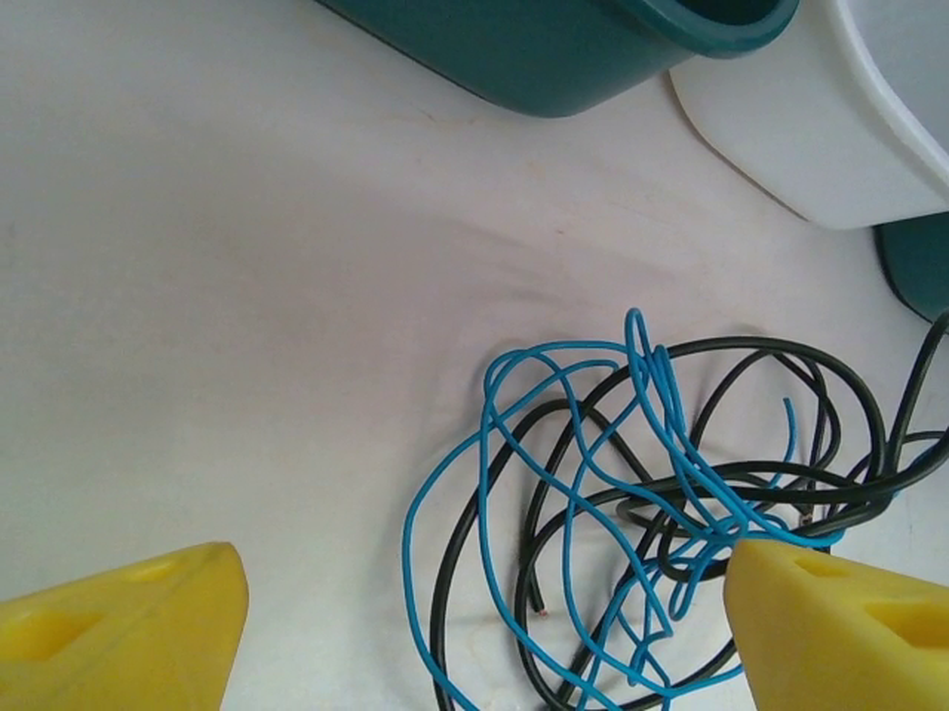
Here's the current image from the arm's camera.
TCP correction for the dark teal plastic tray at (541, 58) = 0.014 meters to the right; 0.076 meters up.
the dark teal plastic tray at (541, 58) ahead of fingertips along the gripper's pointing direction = 0.085 meters.
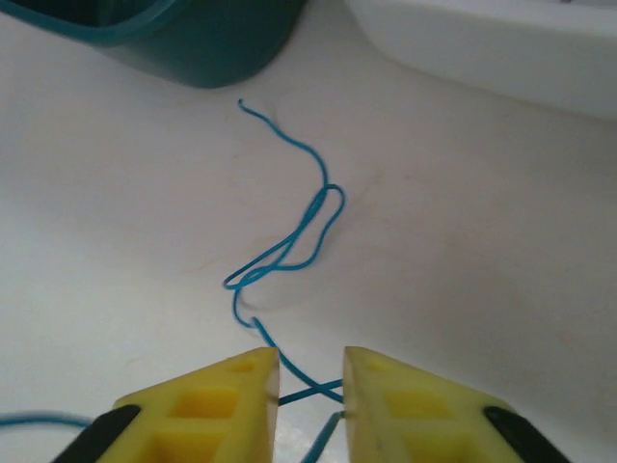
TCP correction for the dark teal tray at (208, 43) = 0.040 meters to the left; 0.072 meters up.
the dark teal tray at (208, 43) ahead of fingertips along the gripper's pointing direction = 0.094 meters.
